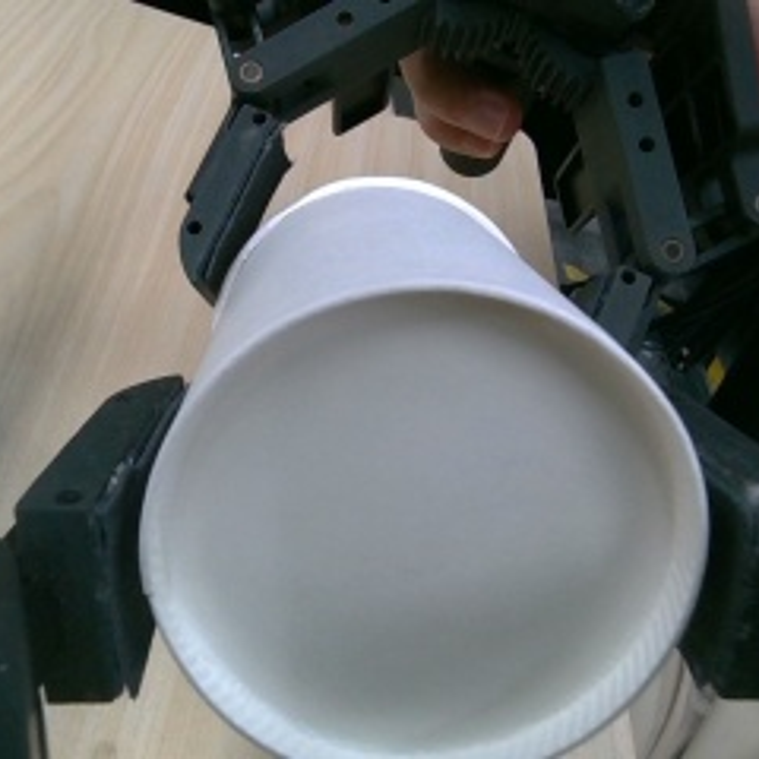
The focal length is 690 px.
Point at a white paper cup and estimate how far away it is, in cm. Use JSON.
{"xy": [425, 529], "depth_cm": 7.3}
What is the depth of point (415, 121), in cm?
42.6
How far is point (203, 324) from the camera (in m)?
0.268
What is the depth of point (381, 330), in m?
0.068
